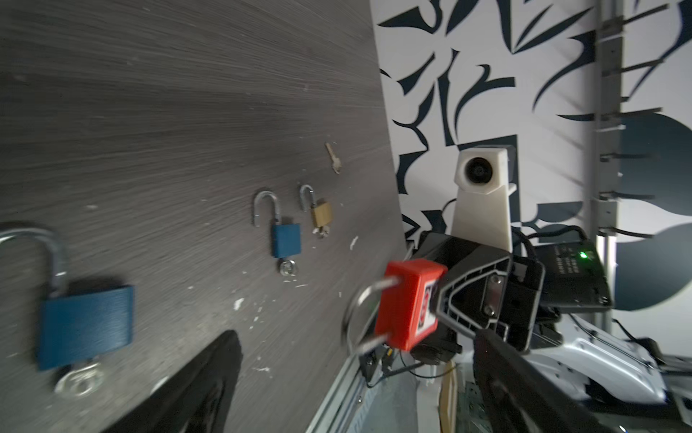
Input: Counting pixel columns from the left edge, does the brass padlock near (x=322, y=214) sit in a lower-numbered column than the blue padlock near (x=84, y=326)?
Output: No
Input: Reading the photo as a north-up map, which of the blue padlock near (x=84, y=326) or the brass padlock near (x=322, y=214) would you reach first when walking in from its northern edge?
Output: The brass padlock
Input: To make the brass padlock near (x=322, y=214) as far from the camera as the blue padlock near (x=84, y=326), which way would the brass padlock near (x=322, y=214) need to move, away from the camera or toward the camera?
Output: Toward the camera
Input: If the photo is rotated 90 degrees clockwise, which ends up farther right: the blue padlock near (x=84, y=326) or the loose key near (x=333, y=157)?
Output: The loose key
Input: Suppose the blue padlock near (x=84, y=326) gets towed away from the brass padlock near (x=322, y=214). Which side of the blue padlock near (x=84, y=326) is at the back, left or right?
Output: Right
